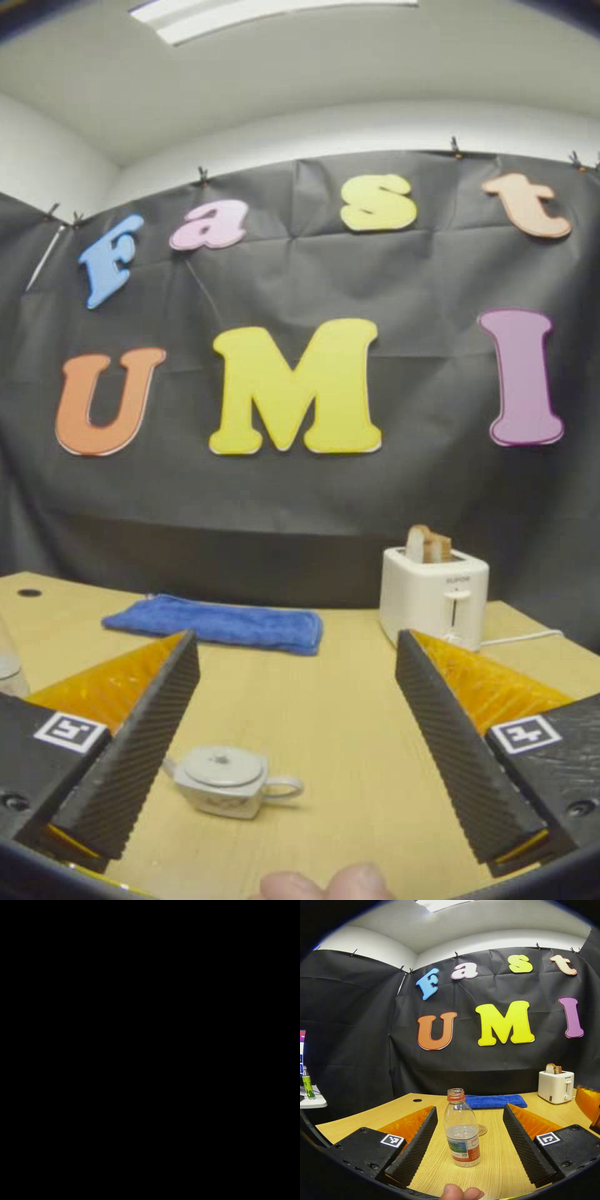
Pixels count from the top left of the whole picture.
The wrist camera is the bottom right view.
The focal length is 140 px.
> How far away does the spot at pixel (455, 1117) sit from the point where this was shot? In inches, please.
7.1 in
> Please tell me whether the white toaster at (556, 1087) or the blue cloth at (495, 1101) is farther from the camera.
The blue cloth
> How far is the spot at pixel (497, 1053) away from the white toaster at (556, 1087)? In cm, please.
37.8 cm
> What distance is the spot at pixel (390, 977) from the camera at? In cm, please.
102.7 cm
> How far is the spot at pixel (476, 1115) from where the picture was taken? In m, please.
0.462 m
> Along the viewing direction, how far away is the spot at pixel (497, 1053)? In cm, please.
70.2 cm
